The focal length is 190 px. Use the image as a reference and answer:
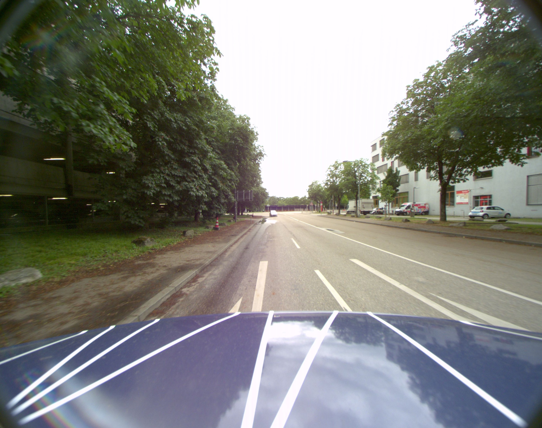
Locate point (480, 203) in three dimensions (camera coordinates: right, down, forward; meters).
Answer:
(29.74, -1.75, 27.20)

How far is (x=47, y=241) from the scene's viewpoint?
7539 millimetres

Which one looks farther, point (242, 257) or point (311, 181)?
point (311, 181)

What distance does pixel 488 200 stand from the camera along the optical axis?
26.2m

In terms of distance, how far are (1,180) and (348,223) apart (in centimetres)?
2492

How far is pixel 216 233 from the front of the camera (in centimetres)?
1303

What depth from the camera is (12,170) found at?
8.56 meters

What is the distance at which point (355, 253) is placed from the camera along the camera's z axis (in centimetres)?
757

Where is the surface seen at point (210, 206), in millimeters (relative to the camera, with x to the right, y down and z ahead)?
(-5126, -831, 15938)

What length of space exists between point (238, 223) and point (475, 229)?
68.1ft

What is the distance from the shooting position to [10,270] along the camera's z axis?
4.33 metres

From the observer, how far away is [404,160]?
48.7ft

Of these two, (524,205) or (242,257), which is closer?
(242,257)

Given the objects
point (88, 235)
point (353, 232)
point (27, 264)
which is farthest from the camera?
point (353, 232)

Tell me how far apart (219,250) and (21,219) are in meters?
9.78

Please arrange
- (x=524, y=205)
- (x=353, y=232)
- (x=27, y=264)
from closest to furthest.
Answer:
(x=27, y=264) → (x=353, y=232) → (x=524, y=205)

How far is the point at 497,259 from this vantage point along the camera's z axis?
637 cm

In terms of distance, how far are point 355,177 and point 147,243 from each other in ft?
105

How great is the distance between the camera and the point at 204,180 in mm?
9785

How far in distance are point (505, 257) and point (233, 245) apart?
1029 cm

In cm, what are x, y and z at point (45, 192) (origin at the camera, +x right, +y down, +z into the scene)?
(-1181, -123, 992)

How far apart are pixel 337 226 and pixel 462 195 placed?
82.4 feet
